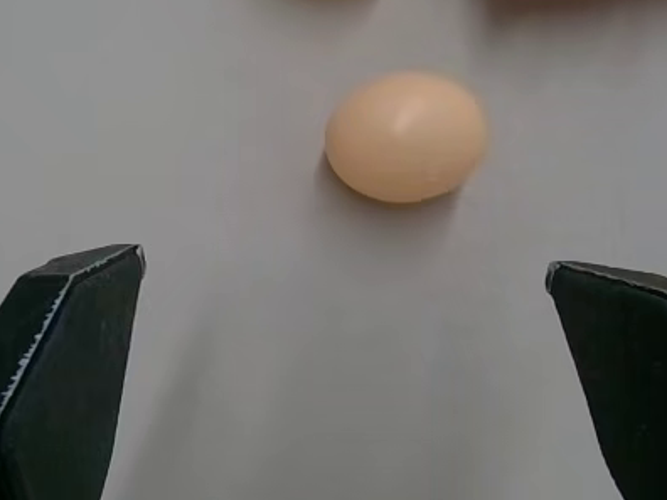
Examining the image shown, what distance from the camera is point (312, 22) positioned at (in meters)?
0.219

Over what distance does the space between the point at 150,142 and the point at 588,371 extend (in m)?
0.145

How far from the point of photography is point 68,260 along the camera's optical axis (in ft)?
0.302

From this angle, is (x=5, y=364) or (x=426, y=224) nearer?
(x=5, y=364)

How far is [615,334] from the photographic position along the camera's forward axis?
0.085 meters

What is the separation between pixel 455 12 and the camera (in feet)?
0.773

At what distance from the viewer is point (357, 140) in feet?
0.626

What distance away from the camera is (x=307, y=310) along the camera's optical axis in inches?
7.62

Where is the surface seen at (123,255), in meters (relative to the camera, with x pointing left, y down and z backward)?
(0.030, 0.001, -0.094)

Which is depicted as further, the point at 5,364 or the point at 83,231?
the point at 83,231

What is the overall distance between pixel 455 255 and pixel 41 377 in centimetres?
15.9

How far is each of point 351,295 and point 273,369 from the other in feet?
0.104

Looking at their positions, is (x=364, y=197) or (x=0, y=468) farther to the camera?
(x=364, y=197)

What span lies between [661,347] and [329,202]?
137mm

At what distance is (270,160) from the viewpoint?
20.4 cm

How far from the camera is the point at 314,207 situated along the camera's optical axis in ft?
0.666

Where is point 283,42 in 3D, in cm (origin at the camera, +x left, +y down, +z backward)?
(1.6, -6.8, -21.5)

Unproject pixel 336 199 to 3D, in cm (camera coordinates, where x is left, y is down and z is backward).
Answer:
(-0.1, -1.6, -20.5)

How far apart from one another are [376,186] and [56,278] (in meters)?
0.128

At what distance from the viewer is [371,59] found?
0.221m
